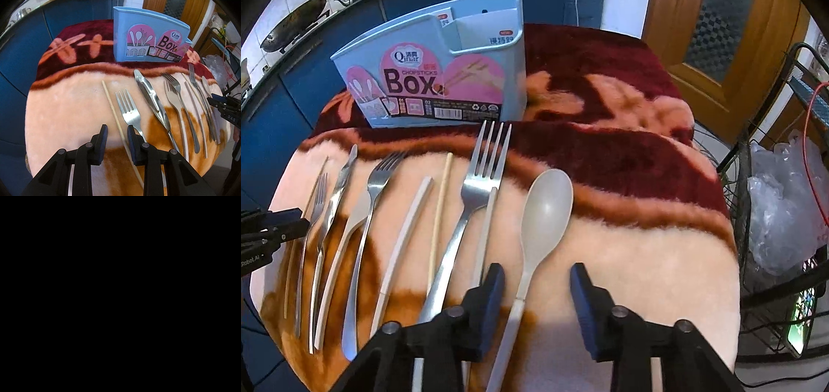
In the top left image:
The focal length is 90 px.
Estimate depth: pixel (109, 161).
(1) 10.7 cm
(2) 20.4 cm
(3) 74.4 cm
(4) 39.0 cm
(1)

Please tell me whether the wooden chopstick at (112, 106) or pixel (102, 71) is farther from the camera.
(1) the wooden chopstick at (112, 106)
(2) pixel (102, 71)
(2)

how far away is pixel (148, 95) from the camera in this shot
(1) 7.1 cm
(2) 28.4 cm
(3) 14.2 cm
(3)

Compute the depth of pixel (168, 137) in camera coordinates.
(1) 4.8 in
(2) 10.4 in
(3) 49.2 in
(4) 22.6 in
(1)

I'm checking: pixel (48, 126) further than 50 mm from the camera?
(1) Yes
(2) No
(1)

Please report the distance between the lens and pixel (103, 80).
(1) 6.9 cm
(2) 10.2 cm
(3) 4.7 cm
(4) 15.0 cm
(4)

